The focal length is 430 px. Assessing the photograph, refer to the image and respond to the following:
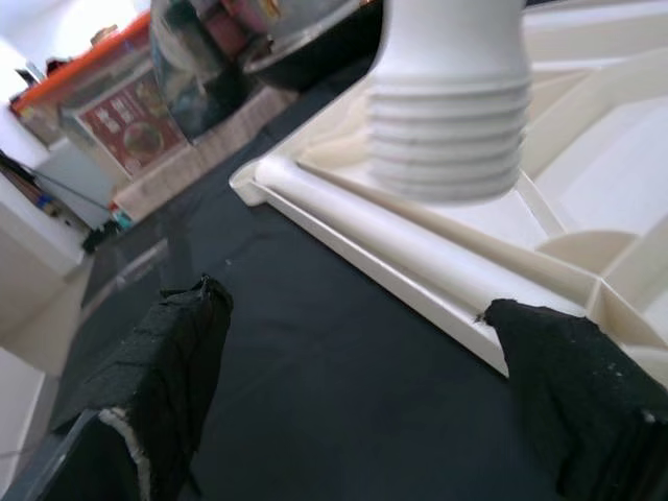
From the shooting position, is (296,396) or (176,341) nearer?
(176,341)

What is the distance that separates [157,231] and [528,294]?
0.591 meters

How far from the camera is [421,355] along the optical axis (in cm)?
24.0

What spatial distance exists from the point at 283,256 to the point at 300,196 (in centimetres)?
6.4

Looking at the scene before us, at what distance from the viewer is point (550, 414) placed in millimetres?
77

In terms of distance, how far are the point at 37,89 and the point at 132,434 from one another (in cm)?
110.9

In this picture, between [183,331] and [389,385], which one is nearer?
[183,331]

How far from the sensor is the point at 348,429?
22.9cm

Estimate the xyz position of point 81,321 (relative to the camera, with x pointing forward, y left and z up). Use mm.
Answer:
(558, 336, -92)

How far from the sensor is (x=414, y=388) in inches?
8.87

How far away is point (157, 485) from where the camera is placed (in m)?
0.066

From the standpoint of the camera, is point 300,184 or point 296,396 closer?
point 296,396

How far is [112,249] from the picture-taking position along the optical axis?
2.362 ft

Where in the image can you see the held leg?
(448, 137)

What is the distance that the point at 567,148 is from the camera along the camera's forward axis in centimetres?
28.8

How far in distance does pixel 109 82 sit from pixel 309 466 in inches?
39.12

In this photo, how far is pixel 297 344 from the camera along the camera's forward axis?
300 mm

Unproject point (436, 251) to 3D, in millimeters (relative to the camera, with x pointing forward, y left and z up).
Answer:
(262, -60, 0)
